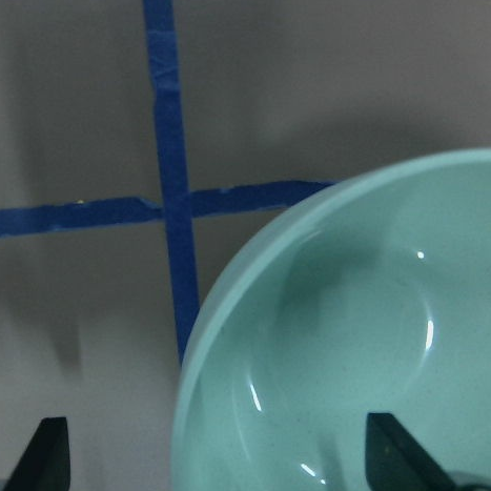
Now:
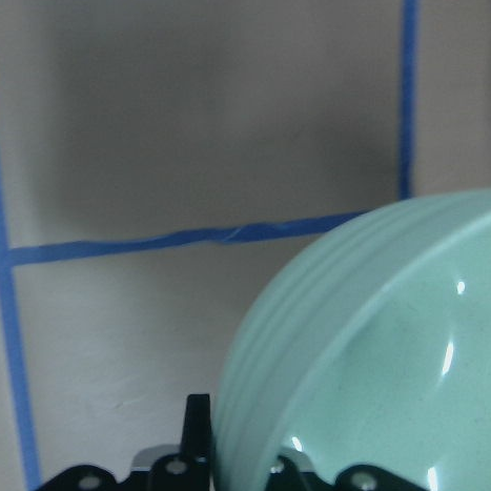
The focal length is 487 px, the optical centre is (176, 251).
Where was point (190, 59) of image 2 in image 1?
out of view
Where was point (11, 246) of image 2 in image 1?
[189, 187]
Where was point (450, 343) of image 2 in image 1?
out of view
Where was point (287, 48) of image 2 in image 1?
out of view
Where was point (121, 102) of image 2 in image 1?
out of view
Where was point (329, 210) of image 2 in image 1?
out of view
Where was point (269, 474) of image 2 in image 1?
on the gripper
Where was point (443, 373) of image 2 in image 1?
out of view
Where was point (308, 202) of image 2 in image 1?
out of view
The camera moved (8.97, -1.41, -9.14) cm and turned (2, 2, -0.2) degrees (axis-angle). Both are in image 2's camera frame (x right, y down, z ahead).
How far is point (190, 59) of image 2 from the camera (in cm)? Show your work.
In image 1: out of view, so can't triangulate
Estimated depth ~ 26.4 cm
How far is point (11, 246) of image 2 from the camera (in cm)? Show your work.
In image 1: (189, 187)
Lens distortion: small
Corrected for the turn = (189, 187) rotated by (-2, -2, 0.2) degrees = (172, 204)
Disparity in x = 172 - 11 = 161 px
Pixels from centre = 172 - 176 = -4 px
Depth = (focal length * move right - pixels from centre * move ahead) / disparity = (487 * 8.97 - (-4) * (-9.14)) / 161 = (4368.39 - 36.56) / 161 = 4331.83 / 161 = 26.9 cm
